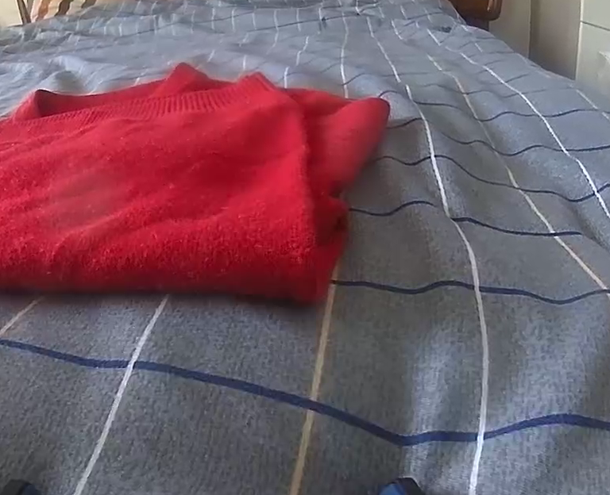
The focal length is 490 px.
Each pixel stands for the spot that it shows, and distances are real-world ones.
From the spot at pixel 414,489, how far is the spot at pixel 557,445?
3.8 cm.
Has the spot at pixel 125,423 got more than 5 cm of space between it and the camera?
Yes.
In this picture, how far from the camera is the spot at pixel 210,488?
8.7 cm.
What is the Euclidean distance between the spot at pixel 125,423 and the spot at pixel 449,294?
9.9 cm.
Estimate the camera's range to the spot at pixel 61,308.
13.4 cm.
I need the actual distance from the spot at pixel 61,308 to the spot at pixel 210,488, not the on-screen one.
7.9 cm.
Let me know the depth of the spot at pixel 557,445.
9.6 cm.
